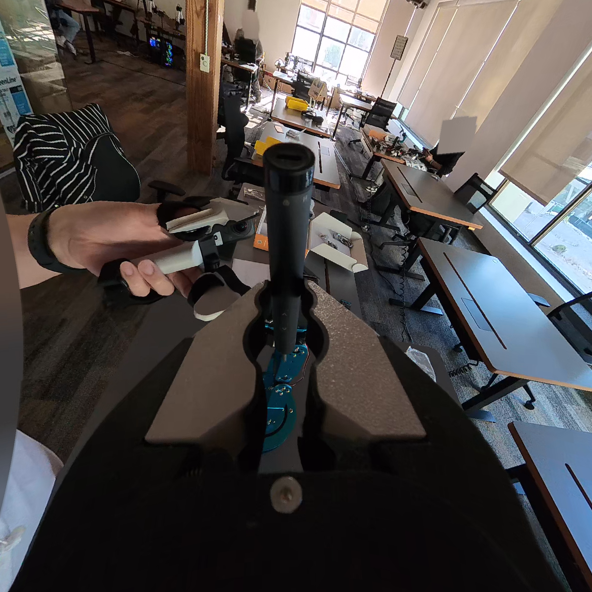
Could you check if the black electric screwdriver at (x=288, y=228) is closer to the camera than 0.06 m? Write 1 for yes and 0 for no.
0
How far from the black electric screwdriver at (x=288, y=228) is the wooden post at (x=202, y=77)?
3.56 m
I want the one farther from the camera, the surface at (x=8, y=142) or the surface at (x=225, y=421).
The surface at (x=8, y=142)
In three-dimensional space, how far apart are the surface at (x=8, y=142) and the surface at (x=337, y=224)?
3.03 m
Check whether the distance from the camera to the wooden post at (x=202, y=77) exceeds 2.1 m. Write 1 for yes and 0 for no.
1
Judging by depth only, is the surface at (x=337, y=224) nearer to the viewer than the surface at (x=225, y=61)? Write 1 for yes and 0 for no.
1
Quick one: the surface at (x=424, y=301) nearer the lens than the surface at (x=321, y=200)? Write 1 for yes and 0 for no.
1
Estimate depth: the surface at (x=360, y=286).
2.66 m
